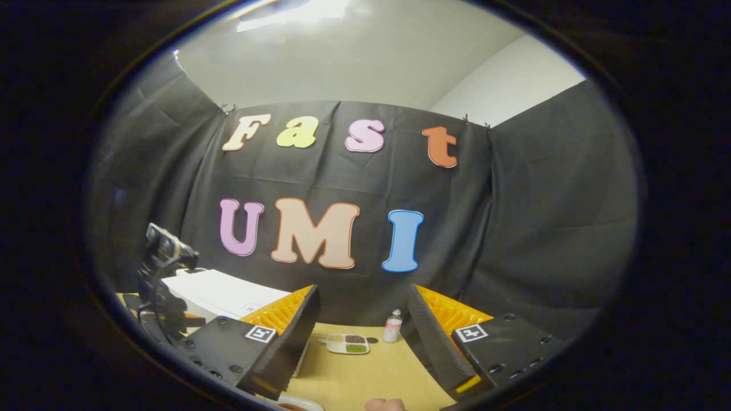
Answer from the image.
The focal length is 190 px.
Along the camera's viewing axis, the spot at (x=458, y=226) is 31 in out.
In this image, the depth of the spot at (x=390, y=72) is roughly 57 in.
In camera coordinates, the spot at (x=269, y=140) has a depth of 32 in.
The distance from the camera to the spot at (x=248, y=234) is 28 in.
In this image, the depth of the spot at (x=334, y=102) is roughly 35 in.
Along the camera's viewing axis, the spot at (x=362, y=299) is 29 in out.
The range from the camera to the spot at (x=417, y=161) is 33 in.
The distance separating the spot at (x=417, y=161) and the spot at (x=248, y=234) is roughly 35 in.
